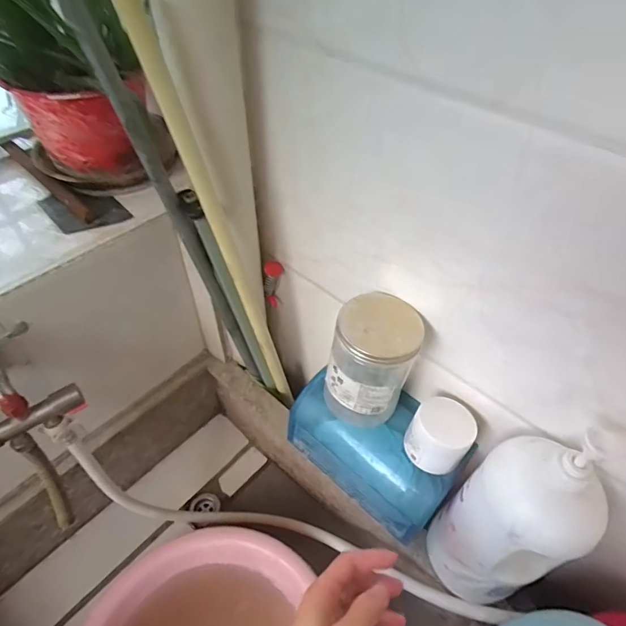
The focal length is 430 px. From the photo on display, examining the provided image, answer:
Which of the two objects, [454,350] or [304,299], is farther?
[304,299]

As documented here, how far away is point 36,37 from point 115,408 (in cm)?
48.8

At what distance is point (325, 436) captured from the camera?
58.0cm

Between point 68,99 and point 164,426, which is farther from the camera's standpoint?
point 164,426

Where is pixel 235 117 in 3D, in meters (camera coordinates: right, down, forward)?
(-0.083, -0.209, 0.465)

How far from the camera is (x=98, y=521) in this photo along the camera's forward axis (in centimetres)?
75.5

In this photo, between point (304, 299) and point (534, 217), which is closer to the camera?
point (534, 217)

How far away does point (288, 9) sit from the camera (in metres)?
0.386

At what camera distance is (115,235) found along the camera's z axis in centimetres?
51.5

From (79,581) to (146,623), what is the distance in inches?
10.07

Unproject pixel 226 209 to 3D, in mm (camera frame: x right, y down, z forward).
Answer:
(-99, -120, 500)

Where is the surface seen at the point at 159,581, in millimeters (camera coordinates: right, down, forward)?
(-213, 374, 606)

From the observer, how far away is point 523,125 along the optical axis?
32.7 centimetres

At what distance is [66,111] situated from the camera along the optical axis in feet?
1.557

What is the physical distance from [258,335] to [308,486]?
323 millimetres

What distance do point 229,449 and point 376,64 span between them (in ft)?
2.462

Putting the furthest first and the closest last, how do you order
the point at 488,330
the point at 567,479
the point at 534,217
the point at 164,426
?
1. the point at 164,426
2. the point at 488,330
3. the point at 567,479
4. the point at 534,217

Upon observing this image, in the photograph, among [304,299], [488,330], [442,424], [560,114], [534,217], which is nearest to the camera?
[560,114]

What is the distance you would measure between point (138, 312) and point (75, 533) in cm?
41.3

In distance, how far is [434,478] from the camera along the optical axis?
20.51 inches

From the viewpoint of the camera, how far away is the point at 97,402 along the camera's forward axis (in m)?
0.633

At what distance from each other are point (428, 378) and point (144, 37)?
1.548 feet

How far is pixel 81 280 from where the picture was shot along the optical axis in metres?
0.495
